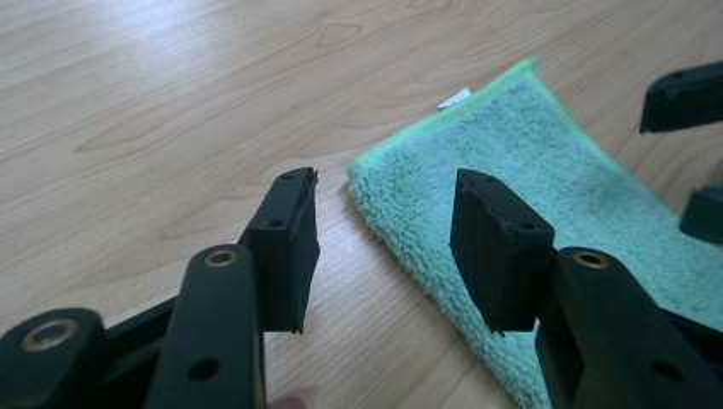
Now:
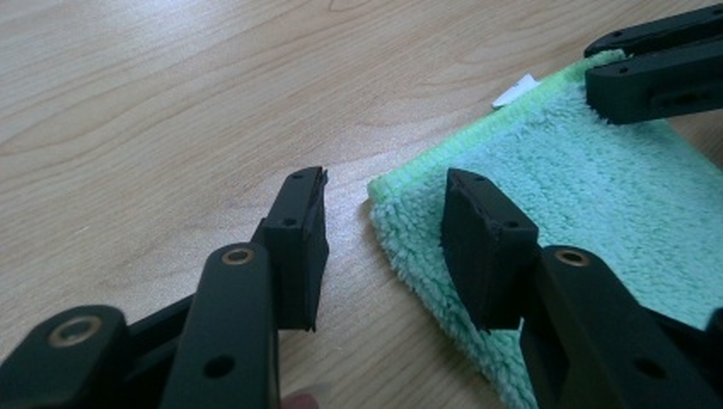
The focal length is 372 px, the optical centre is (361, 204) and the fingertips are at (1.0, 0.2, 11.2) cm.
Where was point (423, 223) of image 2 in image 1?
[384, 188]
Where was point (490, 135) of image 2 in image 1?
[433, 129]
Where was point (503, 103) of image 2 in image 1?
[446, 105]
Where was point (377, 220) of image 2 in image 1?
[353, 191]
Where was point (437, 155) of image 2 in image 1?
[393, 141]
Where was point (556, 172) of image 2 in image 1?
[483, 159]
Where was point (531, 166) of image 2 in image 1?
[465, 153]
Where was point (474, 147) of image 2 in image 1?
[421, 136]
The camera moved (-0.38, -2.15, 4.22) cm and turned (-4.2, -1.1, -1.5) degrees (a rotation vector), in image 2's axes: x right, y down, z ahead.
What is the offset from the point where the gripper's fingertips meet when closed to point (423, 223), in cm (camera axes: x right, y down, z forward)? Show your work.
Same point in image 1: (384, 188)
Lens distortion: small
Corrected for the turn = (384, 188) rotated by (4.2, 1.1, 1.5) degrees = (392, 161)
Disparity in y = 161 - 223 = -62 px
Pixels from centre = 161 - 204 = -43 px
Depth = (focal length · move down - pixels from centre · move ahead) / disparity = (372 · (-2.15) - (-43) · 4.22) / (-62) = (-799.8 - (-181.46)) / (-62) = -618.34 / (-62) = 10.0 cm
Right of the camera = (x - centre x) · depth / focal length = (423 - 361) · 10.0 / 372 = 1.7 cm
Down from the camera = (y - centre y) · depth / focal length = (223 - 204) · 10.0 / 372 = 0.5 cm
From the fingertips = (right, down, depth) - fingertips = (1.7, 0.5, 10.0) - (1.0, 0.2, 11.2) = (0.7, 0.3, -1.2) cm
Would closing now pinch that exact spot? yes
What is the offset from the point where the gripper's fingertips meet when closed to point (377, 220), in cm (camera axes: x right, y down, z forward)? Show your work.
Same point in image 1: (353, 191)
Lens distortion: small
Corrected for the turn = (353, 191) rotated by (4.2, 1.1, 1.5) degrees = (361, 163)
Disparity in y = 163 - 220 = -57 px
Pixels from centre = 163 - 204 = -41 px
Depth = (focal length · move down - pixels from centre · move ahead) / disparity = (372 · (-2.15) - (-41) · 4.22) / (-57) = (-799.8 - (-173.02)) / (-57) = -626.78 / (-57) = 11.0 cm
Right of the camera = (x - centre x) · depth / focal length = (377 - 361) · 11.0 / 372 = 0.5 cm
Down from the camera = (y - centre y) · depth / focal length = (220 - 204) · 11.0 / 372 = 0.5 cm
From the fingertips = (right, down, depth) - fingertips = (0.5, 0.5, 11.0) - (1.0, 0.2, 11.2) = (-0.5, 0.3, -0.2) cm
Would closing now pinch that exact spot? yes
